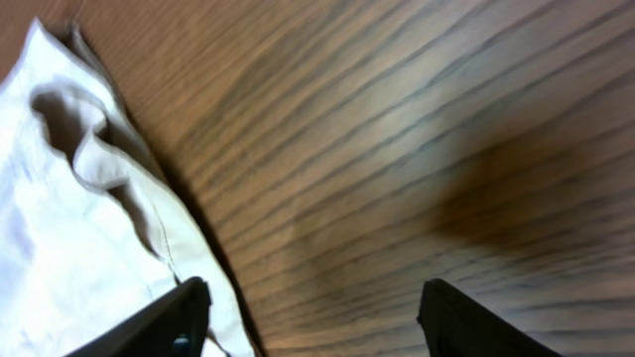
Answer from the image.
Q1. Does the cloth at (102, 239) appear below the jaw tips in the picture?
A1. no

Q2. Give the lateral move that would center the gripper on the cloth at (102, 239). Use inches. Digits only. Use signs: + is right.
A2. -4.7

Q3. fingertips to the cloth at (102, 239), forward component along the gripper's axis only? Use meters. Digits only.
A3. 0.077

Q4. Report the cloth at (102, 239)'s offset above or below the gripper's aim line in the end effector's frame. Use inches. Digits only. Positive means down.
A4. 1.4

